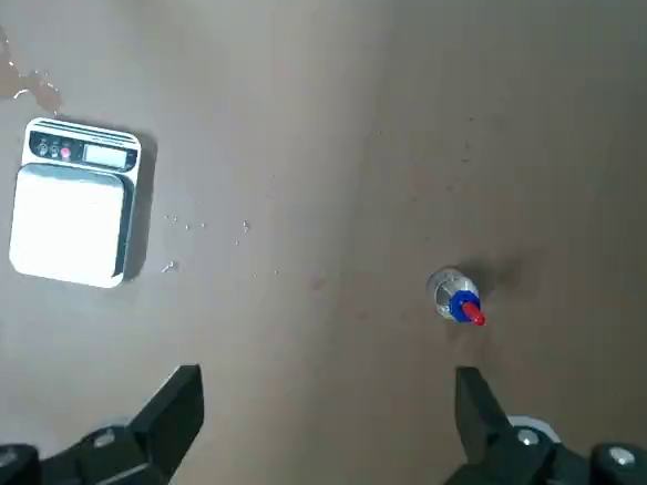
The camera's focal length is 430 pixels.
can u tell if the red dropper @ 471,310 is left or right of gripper right
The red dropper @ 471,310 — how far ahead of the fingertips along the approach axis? 317 mm
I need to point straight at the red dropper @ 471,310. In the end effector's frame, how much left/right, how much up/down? right: 137 mm and down: 83 mm
